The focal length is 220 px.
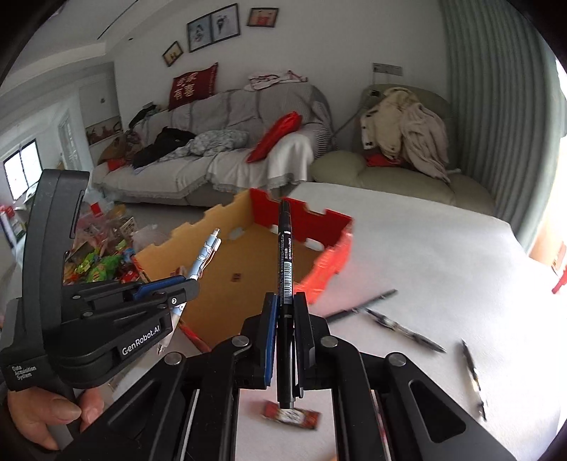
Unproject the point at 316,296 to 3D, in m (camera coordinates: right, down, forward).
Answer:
(0.047, 0.080, 0.318)

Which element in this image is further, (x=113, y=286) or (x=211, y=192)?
(x=211, y=192)

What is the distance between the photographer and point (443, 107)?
0.998m

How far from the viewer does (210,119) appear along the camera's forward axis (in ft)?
5.510

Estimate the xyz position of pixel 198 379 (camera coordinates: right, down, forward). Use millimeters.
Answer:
(-32, 50, 64)

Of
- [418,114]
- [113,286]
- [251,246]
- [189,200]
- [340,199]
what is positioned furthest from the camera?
[189,200]

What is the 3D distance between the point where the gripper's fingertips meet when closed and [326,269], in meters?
0.181

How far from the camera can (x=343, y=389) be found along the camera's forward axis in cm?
5.4

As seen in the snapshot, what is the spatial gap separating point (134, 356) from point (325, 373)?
9.4 centimetres

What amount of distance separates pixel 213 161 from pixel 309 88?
95.6 centimetres

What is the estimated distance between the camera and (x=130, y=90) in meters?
1.949

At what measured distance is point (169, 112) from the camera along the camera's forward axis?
5.962ft

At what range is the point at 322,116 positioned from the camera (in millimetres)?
1456

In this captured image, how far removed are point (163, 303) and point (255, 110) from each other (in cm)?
178.7

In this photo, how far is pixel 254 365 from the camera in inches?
2.79

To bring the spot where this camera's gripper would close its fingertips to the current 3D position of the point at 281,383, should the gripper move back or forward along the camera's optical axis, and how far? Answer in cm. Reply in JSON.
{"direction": "back", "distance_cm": 3.6}

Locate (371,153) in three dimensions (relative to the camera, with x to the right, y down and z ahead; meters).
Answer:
(0.520, -0.541, 1.168)

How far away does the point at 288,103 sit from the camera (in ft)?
4.692

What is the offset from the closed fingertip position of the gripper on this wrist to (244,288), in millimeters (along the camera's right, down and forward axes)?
(-69, 38, 221)

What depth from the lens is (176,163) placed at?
4.821ft

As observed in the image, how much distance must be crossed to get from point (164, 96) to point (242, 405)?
296.0cm

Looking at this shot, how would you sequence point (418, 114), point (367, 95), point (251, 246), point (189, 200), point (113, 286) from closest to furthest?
point (113, 286) < point (251, 246) < point (418, 114) < point (367, 95) < point (189, 200)

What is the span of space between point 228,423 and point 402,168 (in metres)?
1.318

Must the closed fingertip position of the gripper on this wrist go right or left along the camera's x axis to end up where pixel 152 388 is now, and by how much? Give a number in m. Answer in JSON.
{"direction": "left", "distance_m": 0.046}

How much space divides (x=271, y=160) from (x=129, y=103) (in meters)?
2.897

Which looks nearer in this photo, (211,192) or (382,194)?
(382,194)

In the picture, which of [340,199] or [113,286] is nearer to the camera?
[113,286]
